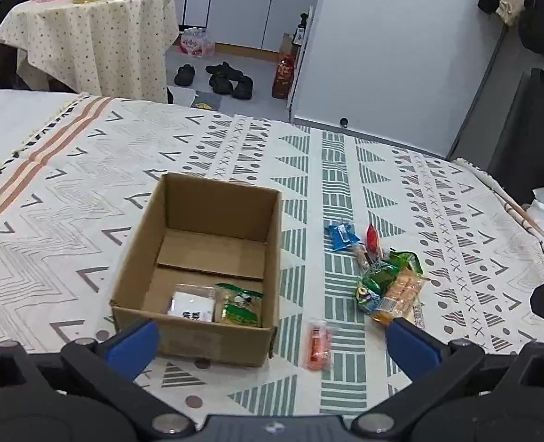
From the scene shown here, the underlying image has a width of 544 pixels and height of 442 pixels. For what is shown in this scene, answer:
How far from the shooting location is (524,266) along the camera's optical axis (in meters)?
0.545

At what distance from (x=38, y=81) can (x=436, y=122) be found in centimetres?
191.3

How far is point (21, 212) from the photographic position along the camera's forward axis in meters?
0.465

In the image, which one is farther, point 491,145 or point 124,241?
point 491,145

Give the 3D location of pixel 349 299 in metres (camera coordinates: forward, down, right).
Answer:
(0.451, 0.104, 0.104)

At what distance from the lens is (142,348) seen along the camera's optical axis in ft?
0.374

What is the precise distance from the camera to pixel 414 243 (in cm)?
57.2

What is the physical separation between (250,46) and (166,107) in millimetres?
2166

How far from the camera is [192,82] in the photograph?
2054mm

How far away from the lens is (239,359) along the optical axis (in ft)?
1.082

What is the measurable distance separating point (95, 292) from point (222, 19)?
8.946 feet

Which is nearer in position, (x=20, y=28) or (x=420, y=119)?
(x=20, y=28)

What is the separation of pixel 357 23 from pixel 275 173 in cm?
120.2

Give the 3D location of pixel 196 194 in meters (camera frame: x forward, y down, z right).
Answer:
(0.439, -0.034, -0.096)

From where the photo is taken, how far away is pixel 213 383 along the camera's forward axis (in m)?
0.338

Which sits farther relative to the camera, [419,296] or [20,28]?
[20,28]

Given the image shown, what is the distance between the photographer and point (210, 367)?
1.149 feet

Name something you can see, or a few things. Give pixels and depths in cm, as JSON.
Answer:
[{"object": "cardboard box", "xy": [202, 272], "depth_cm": 43.3}, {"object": "patterned bed cover", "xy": [371, 167], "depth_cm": 73.8}]
